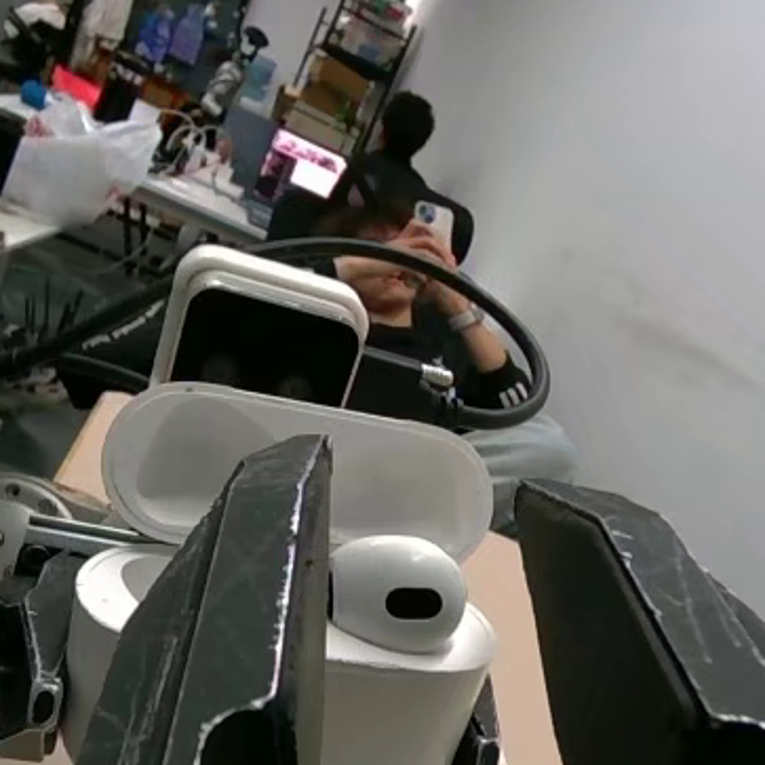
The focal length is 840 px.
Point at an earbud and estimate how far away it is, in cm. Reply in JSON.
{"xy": [401, 595], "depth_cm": 13.3}
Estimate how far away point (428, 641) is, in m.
0.132
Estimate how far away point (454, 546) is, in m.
0.150
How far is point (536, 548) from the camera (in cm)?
9.0
